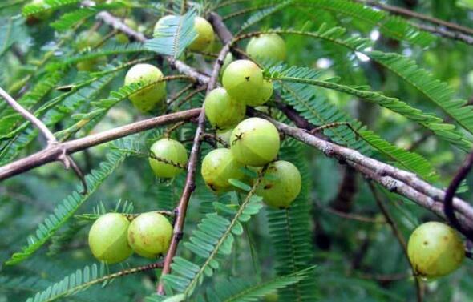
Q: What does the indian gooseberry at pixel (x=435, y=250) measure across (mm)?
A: 29 millimetres
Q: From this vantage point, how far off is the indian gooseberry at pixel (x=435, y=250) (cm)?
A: 43.5 centimetres
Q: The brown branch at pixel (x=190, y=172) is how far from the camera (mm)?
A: 482 millimetres
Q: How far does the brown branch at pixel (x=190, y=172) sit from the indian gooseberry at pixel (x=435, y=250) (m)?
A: 0.140 metres
